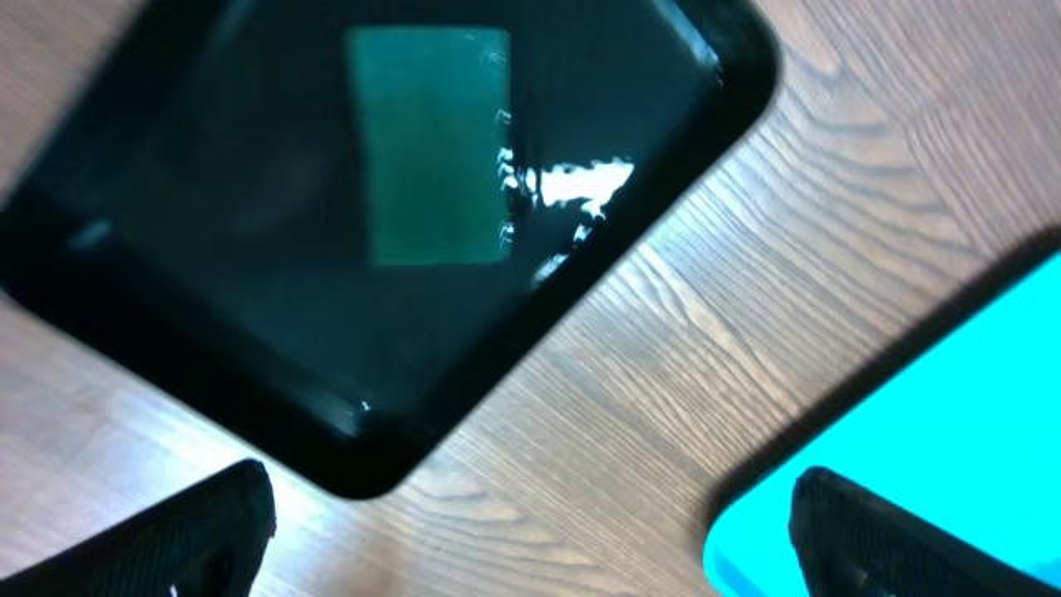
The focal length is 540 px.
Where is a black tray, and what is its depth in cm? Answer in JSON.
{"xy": [183, 299], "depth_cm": 24.9}
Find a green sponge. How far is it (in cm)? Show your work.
Pixel: (428, 141)
Edge pixels: (361, 147), (506, 145)
Size in the image = sqrt((506 - 361)**2 + (147 - 145)**2) = 145 px
Physical size ~ 5.5 cm
Distance = focal length * physical size / size in the image = 540 * 5.5 / 145 = 20.5 cm
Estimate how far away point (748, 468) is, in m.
0.325
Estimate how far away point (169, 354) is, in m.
0.244
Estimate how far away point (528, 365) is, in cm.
28.2
